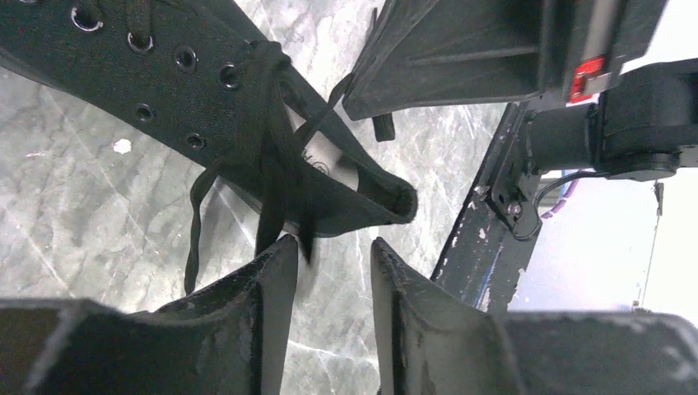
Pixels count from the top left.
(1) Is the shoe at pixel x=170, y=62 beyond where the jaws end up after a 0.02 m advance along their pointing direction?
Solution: yes
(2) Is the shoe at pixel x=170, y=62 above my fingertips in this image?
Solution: yes
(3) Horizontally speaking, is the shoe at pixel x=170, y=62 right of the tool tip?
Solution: no
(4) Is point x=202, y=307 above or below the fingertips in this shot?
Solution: below
